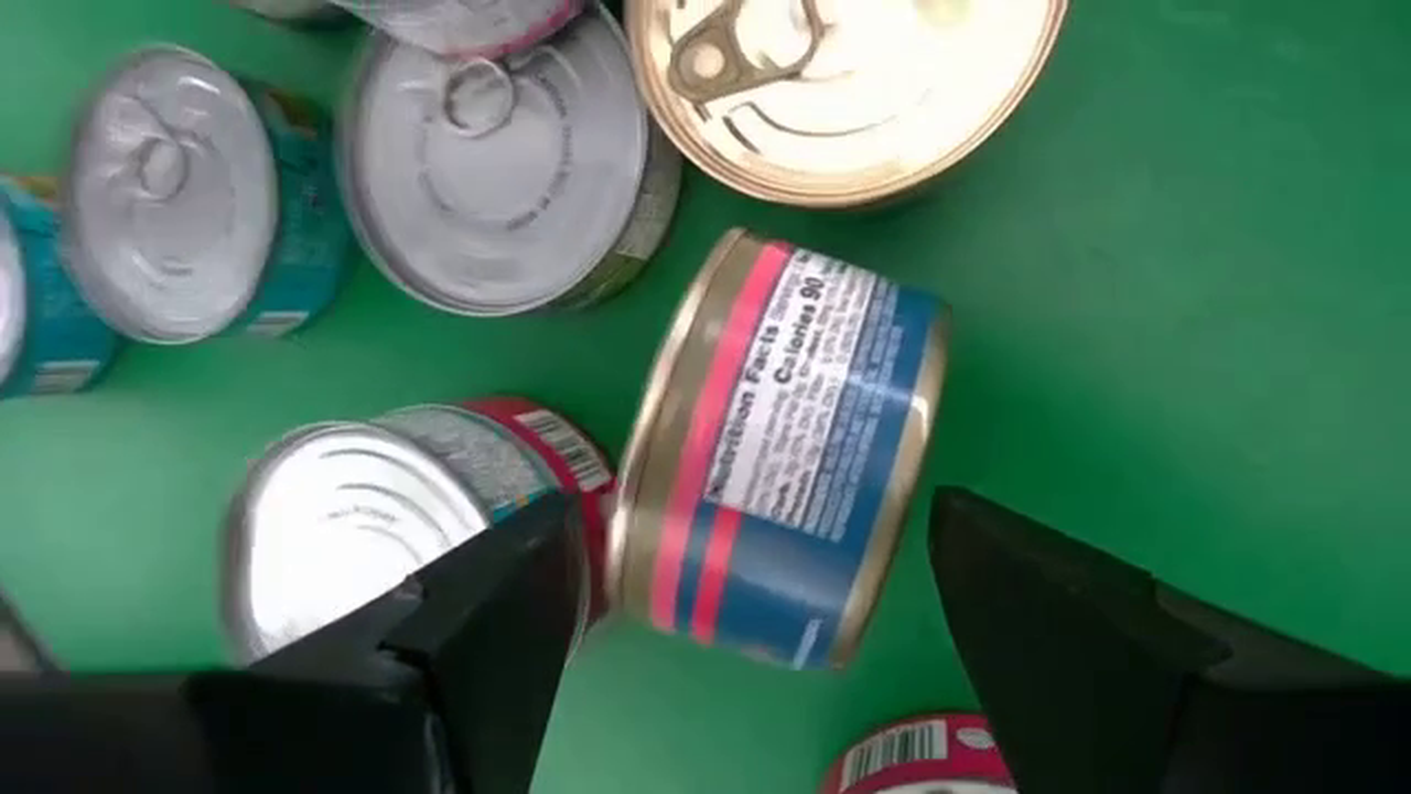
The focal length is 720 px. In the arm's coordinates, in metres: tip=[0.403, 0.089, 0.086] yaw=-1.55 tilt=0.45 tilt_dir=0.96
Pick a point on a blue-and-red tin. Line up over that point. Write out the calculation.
Blue-and-red tin: at (777, 451)
Where the gripper would land: (771, 515)
Offset right in the image ≈ 0.002 m
Offset up in the image ≈ 0.011 m
Image right, in the arm's axes = (cos(yaw), sin(yaw)) = (cos(-1.55), sin(-1.55)) = (0.021, -1.000)
Image up, in the arm's axes = (-sin(yaw), cos(yaw)) = (1.000, 0.021)
Move = offset right · image right + offset up · image up = 0.002 · (0.021, -1.000) + 0.011 · (1.000, 0.021) = (0.011, -0.002) m
Goal = tip + move = (0.403, 0.089) + (0.011, -0.002) = (0.414, 0.087) m
Distance to move = √(0.011² + (-0.002)²) = 0.011 m
Lined up before moving (within 0.02 m)? 0.011 < 0.02, so yes
